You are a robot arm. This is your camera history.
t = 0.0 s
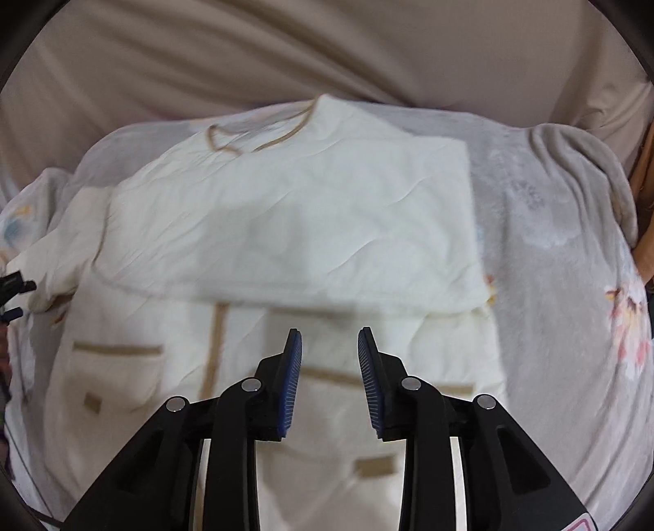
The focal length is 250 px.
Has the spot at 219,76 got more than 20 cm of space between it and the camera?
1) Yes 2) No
1

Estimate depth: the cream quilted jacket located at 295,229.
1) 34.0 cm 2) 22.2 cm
2

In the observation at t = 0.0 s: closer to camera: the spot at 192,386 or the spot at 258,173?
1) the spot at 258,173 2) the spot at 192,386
2

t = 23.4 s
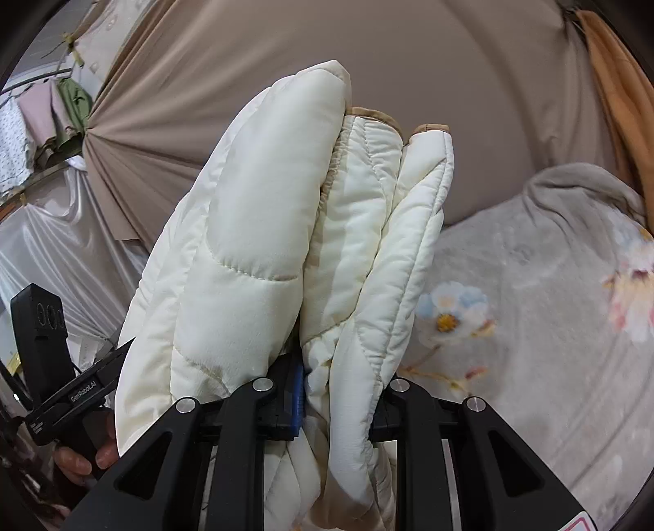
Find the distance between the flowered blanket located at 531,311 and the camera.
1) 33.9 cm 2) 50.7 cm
1

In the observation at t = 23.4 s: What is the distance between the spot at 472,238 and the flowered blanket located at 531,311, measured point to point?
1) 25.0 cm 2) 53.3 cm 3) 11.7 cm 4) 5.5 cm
1

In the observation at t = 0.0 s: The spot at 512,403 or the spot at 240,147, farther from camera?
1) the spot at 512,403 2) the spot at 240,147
2

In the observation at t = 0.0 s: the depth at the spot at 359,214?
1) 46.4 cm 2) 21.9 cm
2

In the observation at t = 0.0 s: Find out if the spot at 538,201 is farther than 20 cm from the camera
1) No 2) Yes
2

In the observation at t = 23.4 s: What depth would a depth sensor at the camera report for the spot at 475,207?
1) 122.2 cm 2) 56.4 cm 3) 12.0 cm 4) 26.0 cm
2

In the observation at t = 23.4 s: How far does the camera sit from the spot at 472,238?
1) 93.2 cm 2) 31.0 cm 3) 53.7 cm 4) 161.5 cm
3

